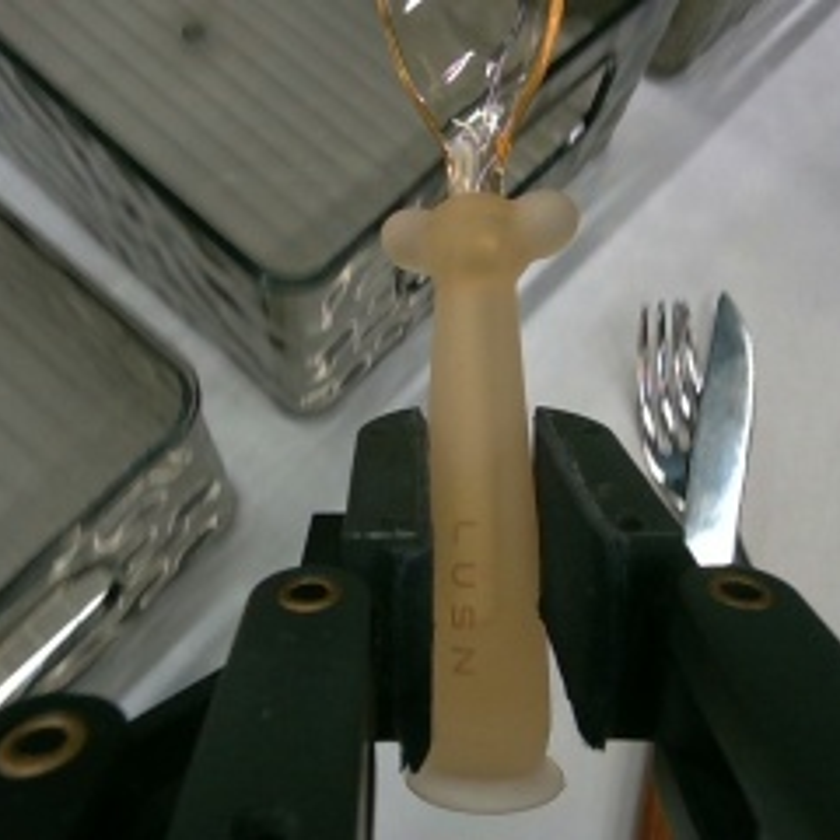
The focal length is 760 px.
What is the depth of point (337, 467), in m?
0.212
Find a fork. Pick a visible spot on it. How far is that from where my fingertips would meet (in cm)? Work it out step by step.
Where the fingertips would meet: pixel (481, 471), depth ≈ 11.4 cm
Fork: pixel (670, 379), depth ≈ 23.0 cm
Forward = object depth - fingertip depth = 23.0 - 11.4 = 11.6 cm
Right of the fingertips ≈ 6.7 cm
Down from the fingertips ≈ -2.0 cm
Total distance = sqrt(forward^2 + right^2 + down^2) = sqrt(11.6^2 + 6.7^2 + (-2.0)^2) = 13.5 cm
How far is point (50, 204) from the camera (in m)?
0.231
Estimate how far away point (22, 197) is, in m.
0.231
